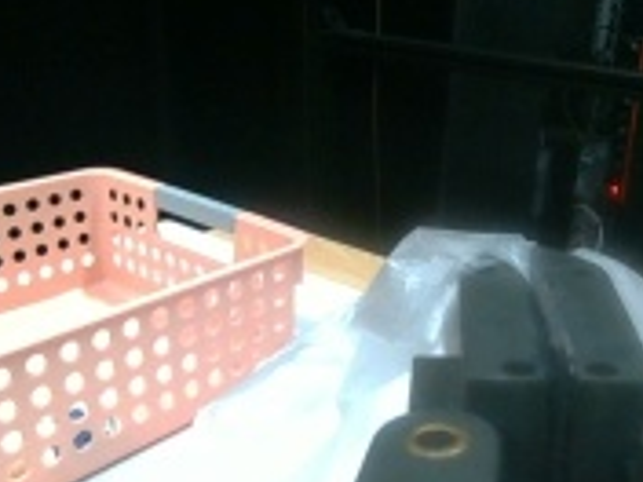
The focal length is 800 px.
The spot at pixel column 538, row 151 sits 67.6 in from the camera.
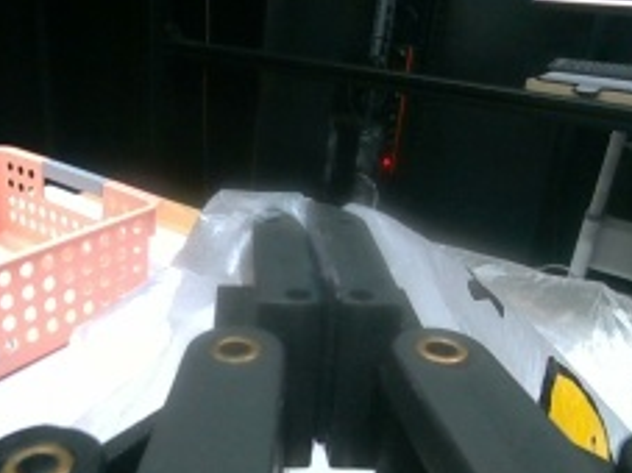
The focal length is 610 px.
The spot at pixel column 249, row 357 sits 2.8 in from the camera.
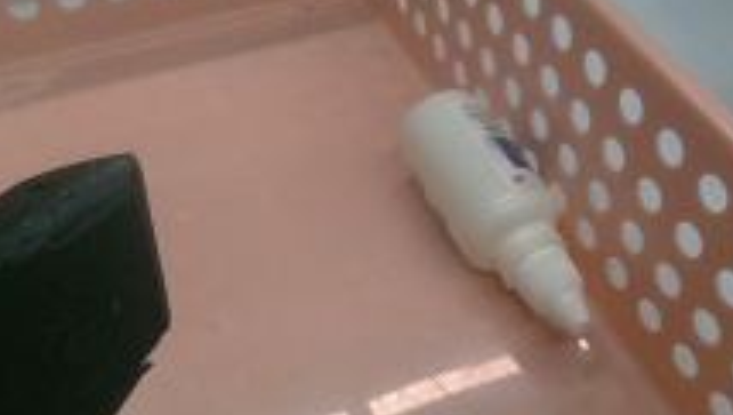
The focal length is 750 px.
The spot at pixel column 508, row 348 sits 7.9 in from the camera.
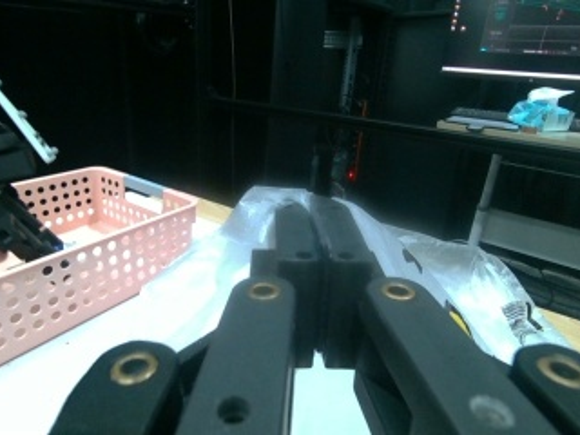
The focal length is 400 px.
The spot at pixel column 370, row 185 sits 80.8 in from the camera.
